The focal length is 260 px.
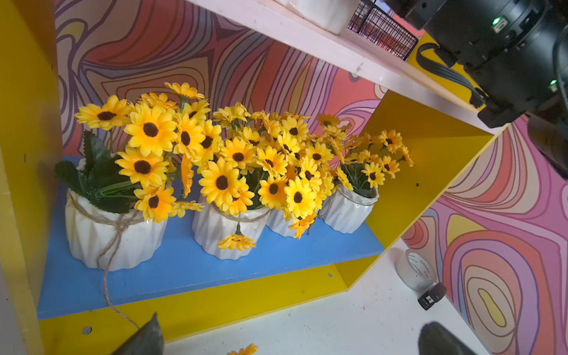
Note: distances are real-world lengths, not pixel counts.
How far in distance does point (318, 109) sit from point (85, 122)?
1.961 ft

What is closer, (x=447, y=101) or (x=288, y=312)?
(x=447, y=101)

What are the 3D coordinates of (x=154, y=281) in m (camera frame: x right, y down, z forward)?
(-0.137, 0.104, 0.276)

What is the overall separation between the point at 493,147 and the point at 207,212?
0.779m

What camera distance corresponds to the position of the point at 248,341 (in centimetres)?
40.5

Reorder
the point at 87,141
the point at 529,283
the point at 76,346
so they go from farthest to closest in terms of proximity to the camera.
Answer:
the point at 529,283 > the point at 76,346 > the point at 87,141

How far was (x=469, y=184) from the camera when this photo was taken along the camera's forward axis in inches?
29.22

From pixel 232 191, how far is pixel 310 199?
0.268 ft

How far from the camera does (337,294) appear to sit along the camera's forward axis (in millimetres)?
548

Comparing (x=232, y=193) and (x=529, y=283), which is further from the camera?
(x=529, y=283)

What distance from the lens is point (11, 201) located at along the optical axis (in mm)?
152

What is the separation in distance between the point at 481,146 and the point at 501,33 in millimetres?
245

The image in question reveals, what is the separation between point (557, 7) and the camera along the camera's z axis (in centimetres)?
17.3

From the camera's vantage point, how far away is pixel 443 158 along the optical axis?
0.414m

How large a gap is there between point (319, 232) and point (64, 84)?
1.634ft

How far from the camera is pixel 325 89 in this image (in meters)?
0.696

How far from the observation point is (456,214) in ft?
2.508

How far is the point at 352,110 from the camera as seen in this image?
77.8 centimetres

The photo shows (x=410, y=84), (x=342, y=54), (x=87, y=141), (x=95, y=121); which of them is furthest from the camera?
(x=87, y=141)

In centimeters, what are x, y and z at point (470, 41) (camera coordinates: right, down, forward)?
(13.3, -9.1, 18.7)

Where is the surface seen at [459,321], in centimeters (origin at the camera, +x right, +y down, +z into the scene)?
(44.7, 34.5, 64.3)

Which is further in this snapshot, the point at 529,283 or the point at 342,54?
the point at 529,283

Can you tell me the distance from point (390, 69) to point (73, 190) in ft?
0.888
